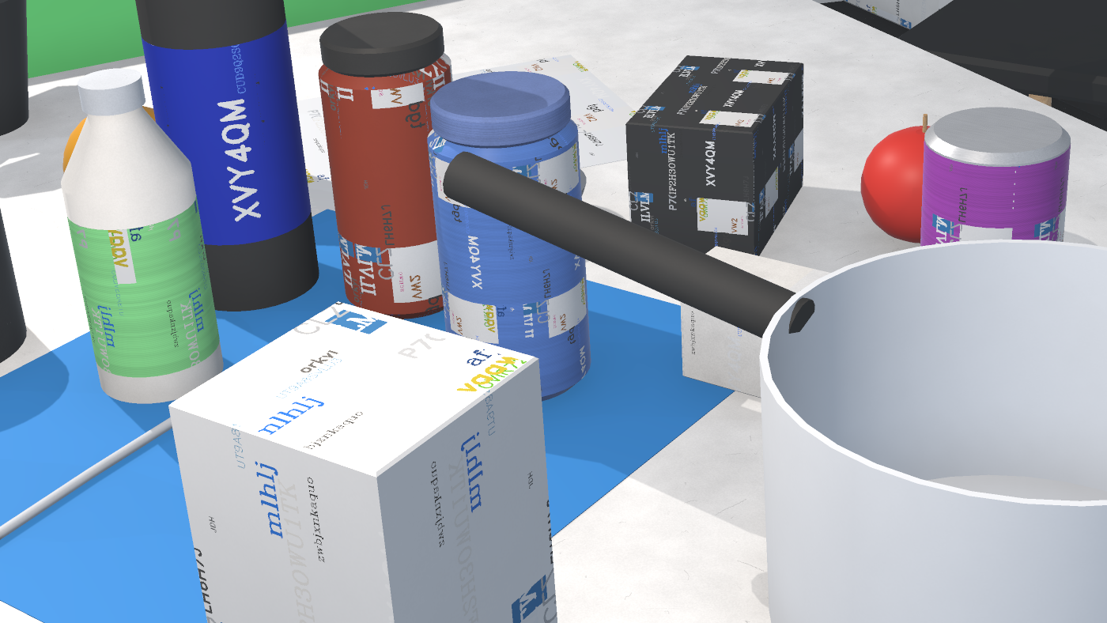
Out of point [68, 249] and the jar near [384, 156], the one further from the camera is point [68, 249].
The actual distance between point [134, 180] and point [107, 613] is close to 9 in.
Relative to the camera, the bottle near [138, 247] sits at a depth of 34 in.
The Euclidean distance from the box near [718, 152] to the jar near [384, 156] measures 7 in.
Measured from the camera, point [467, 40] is 54 in away.
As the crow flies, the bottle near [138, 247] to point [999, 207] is 16 in.
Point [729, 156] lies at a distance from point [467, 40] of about 18 in.
